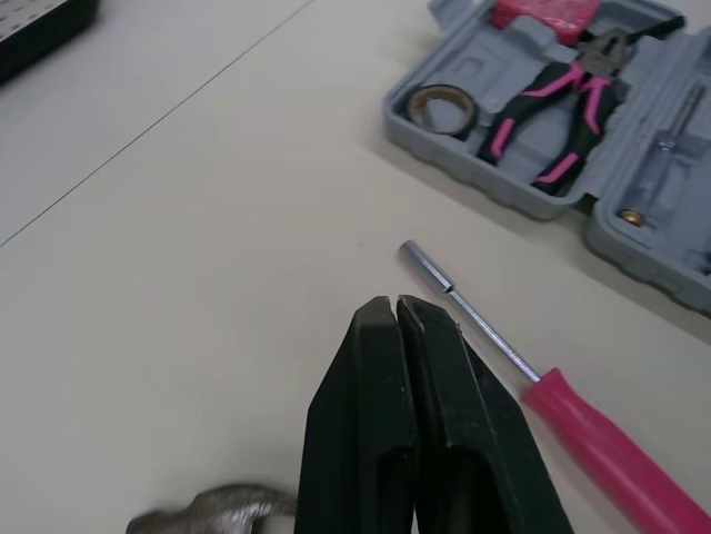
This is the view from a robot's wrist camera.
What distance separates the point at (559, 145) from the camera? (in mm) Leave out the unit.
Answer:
242
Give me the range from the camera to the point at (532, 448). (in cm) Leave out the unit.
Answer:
6.1
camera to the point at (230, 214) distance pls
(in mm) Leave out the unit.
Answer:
236
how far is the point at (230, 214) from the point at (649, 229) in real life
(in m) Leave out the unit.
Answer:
0.217
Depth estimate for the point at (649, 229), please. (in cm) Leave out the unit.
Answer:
22.2
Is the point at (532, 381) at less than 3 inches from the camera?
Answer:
No.
